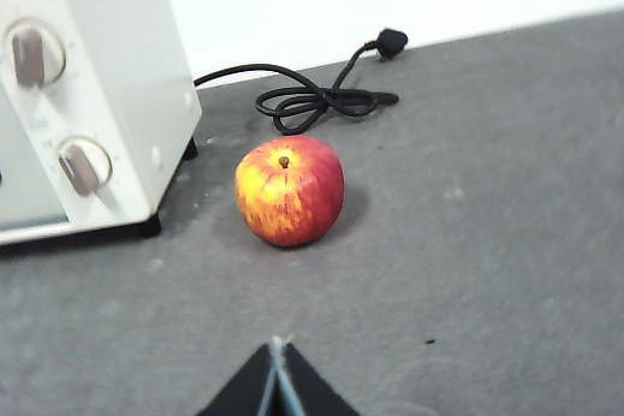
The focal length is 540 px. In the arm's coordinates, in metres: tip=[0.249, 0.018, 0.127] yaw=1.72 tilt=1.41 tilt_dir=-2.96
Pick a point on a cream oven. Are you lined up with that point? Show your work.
Cream oven: at (30, 97)
Going straight down, the gripper lands: below the picture
Offset right in the picture ≈ -0.156 m
Offset up in the picture ≈ 0.252 m
Picture right, in the arm's axes = (cos(yaw), sin(yaw)) = (cos(1.72), sin(1.72)) = (-0.149, 0.989)
Picture up, in the arm's axes = (-sin(yaw), cos(yaw)) = (-0.989, -0.149)
Move = offset right × picture right + offset up × picture up = -0.156 × (-0.149, 0.989) + 0.252 × (-0.989, -0.149) = (-0.226, -0.192) m
New position = tip + move = (0.249, 0.018) + (-0.226, -0.192) = (0.023, -0.174) m
Length of the move = √((-0.226)² + (-0.192)²) = 0.297 m
Lined up (within 0.02 m)? 0.297 ≥ 0.02, so no
